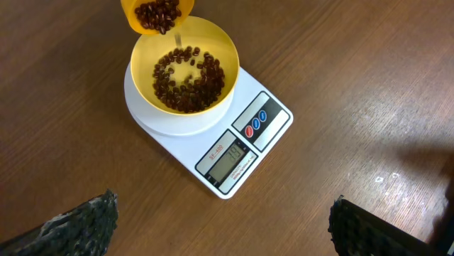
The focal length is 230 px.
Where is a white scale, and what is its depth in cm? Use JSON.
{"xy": [220, 141], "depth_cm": 30.4}
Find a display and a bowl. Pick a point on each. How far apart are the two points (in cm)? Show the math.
Display: at (228, 162), depth: about 30.3 cm
Bowl: at (203, 35), depth: about 28.8 cm
Difference in the image plane: about 16.3 cm
Depth difference = 30.3 - 28.8 = 1.5 cm
Straight-line distance = sqrt(difference in the image plane^2 + depth difference^2) = sqrt(16.3^2 + 1.5^2) = 16.4 cm
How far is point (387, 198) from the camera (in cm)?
32.8
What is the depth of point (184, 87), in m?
0.29
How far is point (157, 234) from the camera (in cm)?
29.6
